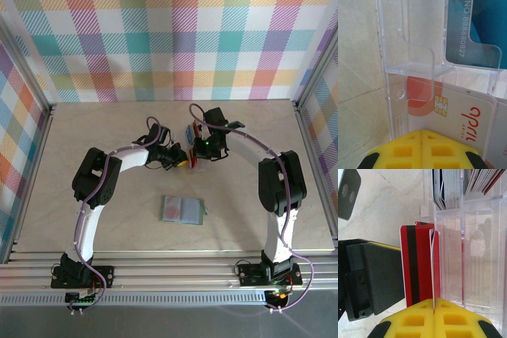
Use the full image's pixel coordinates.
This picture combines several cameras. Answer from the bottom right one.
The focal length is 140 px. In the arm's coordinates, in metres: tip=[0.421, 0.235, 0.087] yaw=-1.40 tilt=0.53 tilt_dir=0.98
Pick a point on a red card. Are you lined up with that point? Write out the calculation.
Red card: at (424, 271)
Spot straight below the gripper: (457, 278)
Error right in the image ≈ -0.007 m
Error up in the image ≈ 0.023 m
Image right, in the arm's axes = (cos(yaw), sin(yaw)) = (cos(-1.40), sin(-1.40)) = (0.170, -0.985)
Image up, in the arm's axes = (-sin(yaw), cos(yaw)) = (0.985, 0.170)
Move = error right · image right + error up · image up = -0.007 · (0.170, -0.985) + 0.023 · (0.985, 0.170) = (0.021, 0.011) m
New position = tip + move = (0.421, 0.235) + (0.021, 0.011) = (0.442, 0.246) m
Length of the move = √(0.021² + 0.011²) = 0.024 m
Lined up (within 0.02 m)? 0.024 ≥ 0.02, so no
